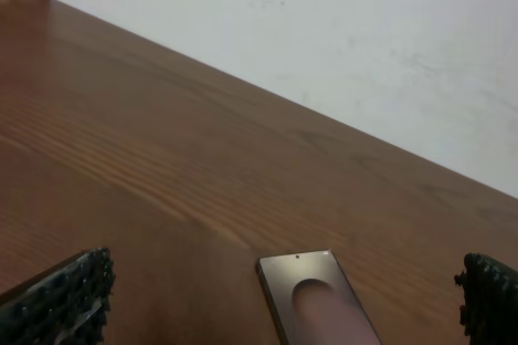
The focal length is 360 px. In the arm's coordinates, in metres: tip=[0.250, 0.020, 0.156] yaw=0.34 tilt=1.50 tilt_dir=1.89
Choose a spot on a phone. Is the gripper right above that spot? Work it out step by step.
Phone: pixel (318, 313)
Where the gripper would land: below the picture
Gap right in the picture ≈ 0.080 m
Gap up in the picture ≈ 0.113 m
Picture right, in the arm's axes = (cos(yaw), sin(yaw)) = (cos(0.34), sin(0.34)) = (0.943, 0.333)
Picture up, in the arm's axes = (-sin(yaw), cos(yaw)) = (-0.333, 0.943)
Move = gap right × picture right + gap up × picture up = 0.080 × (0.943, 0.333) + 0.113 × (-0.333, 0.943) = (0.038, 0.133) m
Target = tip + move = (0.250, 0.020) + (0.038, 0.133) = (0.288, 0.153) m
Distance to move = √(0.038² + 0.133²) = 0.138 m
Lined up (within 0.02 m)? 0.138 ≥ 0.02, so no
